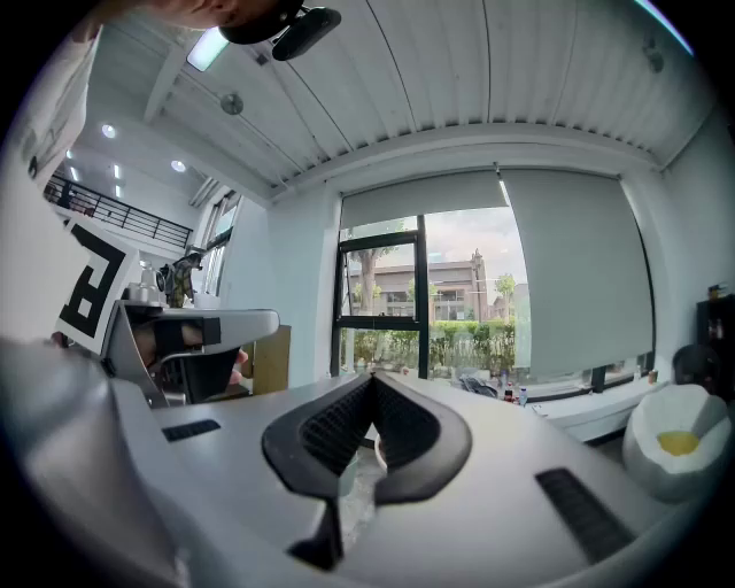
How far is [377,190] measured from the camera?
1752mm

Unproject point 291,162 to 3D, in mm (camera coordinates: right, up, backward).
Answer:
(-1001, 1534, -1702)

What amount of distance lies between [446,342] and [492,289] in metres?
0.57

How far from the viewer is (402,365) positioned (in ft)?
5.18

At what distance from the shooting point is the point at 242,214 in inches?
103.00

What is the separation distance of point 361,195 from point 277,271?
4.274 ft

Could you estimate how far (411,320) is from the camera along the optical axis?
1.46 metres

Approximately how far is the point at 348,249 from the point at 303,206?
804mm

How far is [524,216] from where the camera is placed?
1.14 meters

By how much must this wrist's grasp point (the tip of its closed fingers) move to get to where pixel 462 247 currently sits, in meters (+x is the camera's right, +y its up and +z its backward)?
(0.762, 0.408, -1.257)

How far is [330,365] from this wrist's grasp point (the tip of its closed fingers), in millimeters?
1745

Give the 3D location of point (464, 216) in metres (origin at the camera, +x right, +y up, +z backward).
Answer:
(0.811, 0.649, -1.378)

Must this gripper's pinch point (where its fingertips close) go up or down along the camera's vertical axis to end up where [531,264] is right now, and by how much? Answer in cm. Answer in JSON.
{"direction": "up", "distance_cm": 24.5}

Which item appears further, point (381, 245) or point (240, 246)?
point (240, 246)

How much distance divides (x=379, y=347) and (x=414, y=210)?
138.8 cm

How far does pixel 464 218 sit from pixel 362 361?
5.660 ft

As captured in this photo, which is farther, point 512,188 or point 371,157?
point 371,157

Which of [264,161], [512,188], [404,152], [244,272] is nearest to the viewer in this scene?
[512,188]

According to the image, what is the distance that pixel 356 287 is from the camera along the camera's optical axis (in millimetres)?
1807

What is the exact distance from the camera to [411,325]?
1454 mm

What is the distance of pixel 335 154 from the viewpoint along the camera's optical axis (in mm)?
1663

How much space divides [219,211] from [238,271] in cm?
429.5

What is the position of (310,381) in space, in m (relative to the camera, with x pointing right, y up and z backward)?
(-0.581, -0.858, -1.430)

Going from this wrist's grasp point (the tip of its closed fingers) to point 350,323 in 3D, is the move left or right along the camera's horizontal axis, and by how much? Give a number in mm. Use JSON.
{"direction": "left", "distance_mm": 220}

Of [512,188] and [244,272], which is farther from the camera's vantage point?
[244,272]

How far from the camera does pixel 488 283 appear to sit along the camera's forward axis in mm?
1243

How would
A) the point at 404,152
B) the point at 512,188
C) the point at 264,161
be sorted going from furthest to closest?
the point at 264,161
the point at 404,152
the point at 512,188
